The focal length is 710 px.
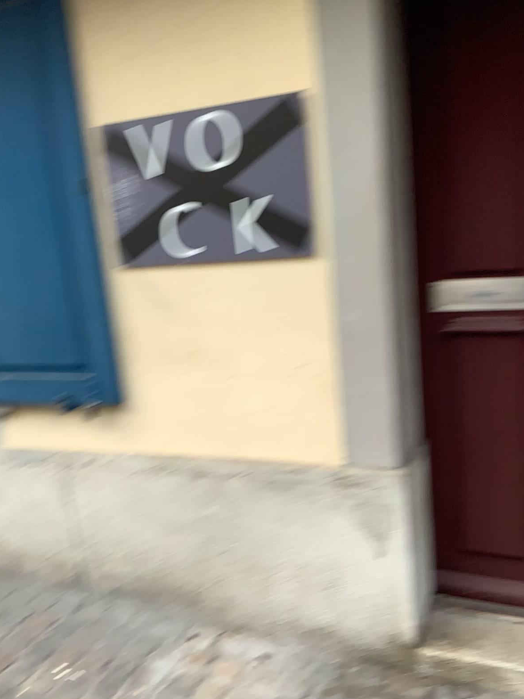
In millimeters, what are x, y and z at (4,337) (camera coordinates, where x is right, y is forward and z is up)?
(-806, 2219, 39)

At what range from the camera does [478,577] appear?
2071mm

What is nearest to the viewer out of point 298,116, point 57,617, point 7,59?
point 298,116

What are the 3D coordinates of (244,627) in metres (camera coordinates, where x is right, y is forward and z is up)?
(-0.05, 2.14, -0.85)

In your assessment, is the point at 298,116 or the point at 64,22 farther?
the point at 64,22

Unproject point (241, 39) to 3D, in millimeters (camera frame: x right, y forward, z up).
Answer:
(-50, 1747, 747)

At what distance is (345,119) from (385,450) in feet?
2.70

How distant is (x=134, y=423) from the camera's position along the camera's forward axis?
2.15 meters

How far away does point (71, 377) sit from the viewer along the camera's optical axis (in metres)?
2.16

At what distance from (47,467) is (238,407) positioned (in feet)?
2.45

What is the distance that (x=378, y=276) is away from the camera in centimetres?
180

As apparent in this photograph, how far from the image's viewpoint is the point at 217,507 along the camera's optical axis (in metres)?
2.08

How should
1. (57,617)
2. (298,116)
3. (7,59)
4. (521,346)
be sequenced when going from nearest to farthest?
(298,116) < (521,346) < (7,59) < (57,617)

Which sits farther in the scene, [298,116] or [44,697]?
[44,697]

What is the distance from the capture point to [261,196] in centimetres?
181

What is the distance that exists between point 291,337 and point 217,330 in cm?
22

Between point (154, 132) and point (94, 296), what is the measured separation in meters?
0.50

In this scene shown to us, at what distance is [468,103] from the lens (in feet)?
5.79

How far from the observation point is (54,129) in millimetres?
1994

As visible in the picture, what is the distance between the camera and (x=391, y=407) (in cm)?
183

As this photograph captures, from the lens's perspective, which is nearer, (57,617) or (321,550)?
(321,550)

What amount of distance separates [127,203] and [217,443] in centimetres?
72

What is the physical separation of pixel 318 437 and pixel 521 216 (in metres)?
0.76
